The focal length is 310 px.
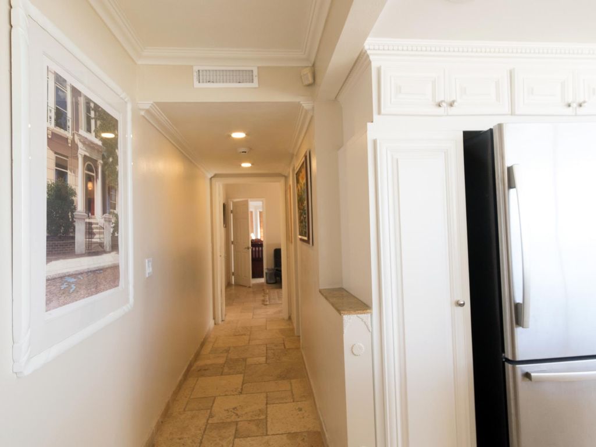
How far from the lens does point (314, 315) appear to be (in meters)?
2.35

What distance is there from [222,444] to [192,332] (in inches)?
55.2

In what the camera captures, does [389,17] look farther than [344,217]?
No

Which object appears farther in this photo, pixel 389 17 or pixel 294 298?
pixel 294 298

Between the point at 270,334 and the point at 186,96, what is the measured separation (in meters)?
3.12

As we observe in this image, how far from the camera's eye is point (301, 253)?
3.10 metres

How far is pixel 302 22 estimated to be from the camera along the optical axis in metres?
1.69

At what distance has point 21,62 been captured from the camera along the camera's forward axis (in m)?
0.94

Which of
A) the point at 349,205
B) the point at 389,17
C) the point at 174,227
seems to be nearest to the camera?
the point at 389,17

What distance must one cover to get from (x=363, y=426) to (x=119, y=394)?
1247mm

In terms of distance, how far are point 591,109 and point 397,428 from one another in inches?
74.6

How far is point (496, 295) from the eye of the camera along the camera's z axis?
4.67 feet

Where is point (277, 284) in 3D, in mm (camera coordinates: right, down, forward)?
(-506, 1489, 7625)

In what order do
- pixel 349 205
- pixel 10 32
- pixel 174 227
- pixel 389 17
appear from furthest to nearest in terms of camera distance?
1. pixel 174 227
2. pixel 349 205
3. pixel 389 17
4. pixel 10 32

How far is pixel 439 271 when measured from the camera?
1.50 meters

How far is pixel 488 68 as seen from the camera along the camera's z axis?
1585mm

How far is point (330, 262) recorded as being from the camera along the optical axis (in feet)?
6.61

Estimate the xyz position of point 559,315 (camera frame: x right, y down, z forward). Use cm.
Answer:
(115, 41, 138)

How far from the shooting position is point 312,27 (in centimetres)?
170

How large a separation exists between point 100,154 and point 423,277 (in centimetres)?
162

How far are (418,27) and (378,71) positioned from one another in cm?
24

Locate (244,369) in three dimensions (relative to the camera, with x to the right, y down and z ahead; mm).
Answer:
(-537, 1461, 3107)

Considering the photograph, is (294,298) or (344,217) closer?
(344,217)
